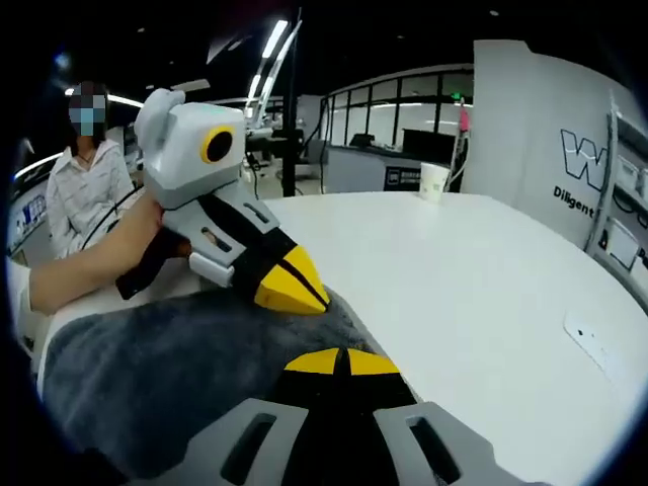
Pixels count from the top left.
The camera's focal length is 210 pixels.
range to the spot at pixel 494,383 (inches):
4
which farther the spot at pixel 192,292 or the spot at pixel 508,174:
spot at pixel 508,174
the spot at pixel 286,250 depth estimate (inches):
6
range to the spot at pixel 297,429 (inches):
2
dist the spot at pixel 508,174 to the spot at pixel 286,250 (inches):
98
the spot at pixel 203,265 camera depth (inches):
5
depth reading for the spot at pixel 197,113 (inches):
3
